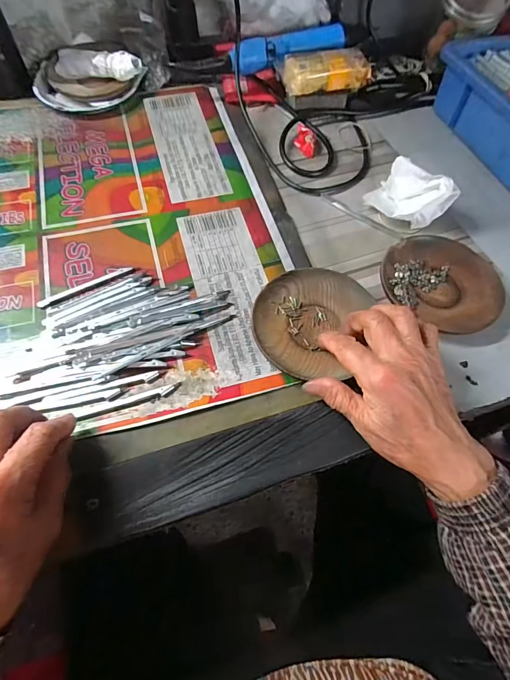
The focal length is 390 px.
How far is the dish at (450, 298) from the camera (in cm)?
38.9
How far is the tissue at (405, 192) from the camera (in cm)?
42.9
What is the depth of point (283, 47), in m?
0.498
